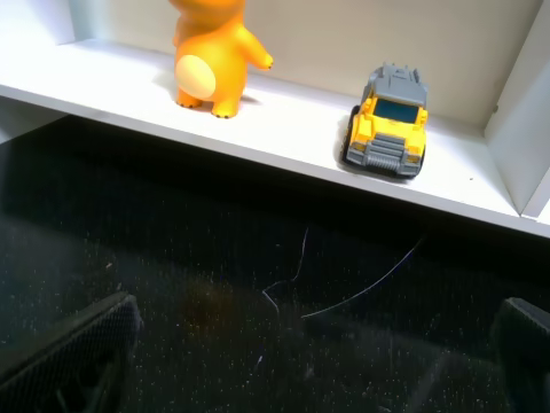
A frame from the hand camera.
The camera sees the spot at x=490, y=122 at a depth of 40 centimetres.
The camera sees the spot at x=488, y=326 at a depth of 30 centimetres.
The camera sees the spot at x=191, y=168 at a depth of 45 centimetres.
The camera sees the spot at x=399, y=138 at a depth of 26 centimetres.
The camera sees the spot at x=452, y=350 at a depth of 27 centimetres.
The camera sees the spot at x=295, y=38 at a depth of 44 centimetres.
